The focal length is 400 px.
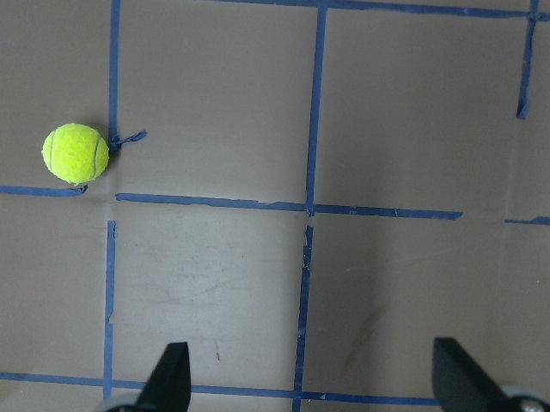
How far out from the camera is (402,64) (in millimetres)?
465

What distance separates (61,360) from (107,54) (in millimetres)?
380

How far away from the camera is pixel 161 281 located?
490mm

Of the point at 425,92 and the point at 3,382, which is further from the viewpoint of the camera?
the point at 3,382

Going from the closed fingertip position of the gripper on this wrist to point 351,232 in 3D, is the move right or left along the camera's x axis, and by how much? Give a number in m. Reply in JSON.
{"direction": "right", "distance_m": 0.078}

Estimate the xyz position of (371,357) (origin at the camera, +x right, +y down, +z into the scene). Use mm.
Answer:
(118, 188, 498)

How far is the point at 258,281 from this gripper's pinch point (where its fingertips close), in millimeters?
333

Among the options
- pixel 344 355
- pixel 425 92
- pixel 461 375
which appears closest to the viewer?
pixel 461 375

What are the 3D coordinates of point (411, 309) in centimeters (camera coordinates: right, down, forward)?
(16.5, 12.6, 49.2)

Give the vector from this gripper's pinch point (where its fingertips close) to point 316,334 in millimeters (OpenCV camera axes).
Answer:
(36, 100, 335)

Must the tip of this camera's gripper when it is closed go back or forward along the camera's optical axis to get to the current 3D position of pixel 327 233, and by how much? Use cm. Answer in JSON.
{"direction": "forward", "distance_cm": 32.3}

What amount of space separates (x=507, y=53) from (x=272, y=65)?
27.4 cm

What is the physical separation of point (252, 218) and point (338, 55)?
0.710 ft

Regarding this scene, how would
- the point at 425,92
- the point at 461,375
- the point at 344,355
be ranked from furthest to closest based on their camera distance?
the point at 344,355, the point at 425,92, the point at 461,375

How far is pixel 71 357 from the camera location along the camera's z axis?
19.66 inches

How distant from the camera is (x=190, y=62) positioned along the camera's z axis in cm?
46.5

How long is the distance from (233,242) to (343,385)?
0.228 m

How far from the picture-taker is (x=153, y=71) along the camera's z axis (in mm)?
466

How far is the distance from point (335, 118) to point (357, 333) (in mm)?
266

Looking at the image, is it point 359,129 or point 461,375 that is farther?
point 359,129

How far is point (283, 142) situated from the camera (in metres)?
0.473

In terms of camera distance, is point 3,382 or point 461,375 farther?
point 3,382

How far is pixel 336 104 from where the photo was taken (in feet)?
1.539

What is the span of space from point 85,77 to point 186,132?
0.437 ft

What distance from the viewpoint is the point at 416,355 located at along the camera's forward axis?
498 mm

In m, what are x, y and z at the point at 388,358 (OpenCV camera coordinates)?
(0.139, 0.189, 0.498)

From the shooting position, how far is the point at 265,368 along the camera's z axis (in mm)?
500
